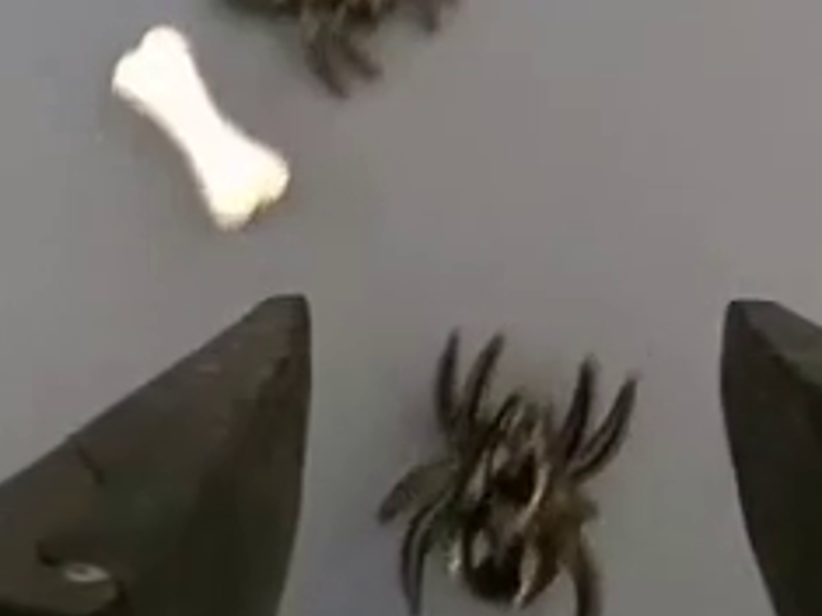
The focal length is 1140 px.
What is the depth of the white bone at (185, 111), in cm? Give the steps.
Actual span ≈ 2.6 cm
Edge pixels: (134, 48), (264, 208)
Span in the image = sqrt((264 - 134)^2 + (208 - 48)^2) = 206 px
Distance = focal length * actual span / span in the image = 1140 * 2.6 / 206 = 14.4 cm
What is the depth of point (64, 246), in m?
0.13
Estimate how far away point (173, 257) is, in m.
0.13
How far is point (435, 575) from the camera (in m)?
0.12
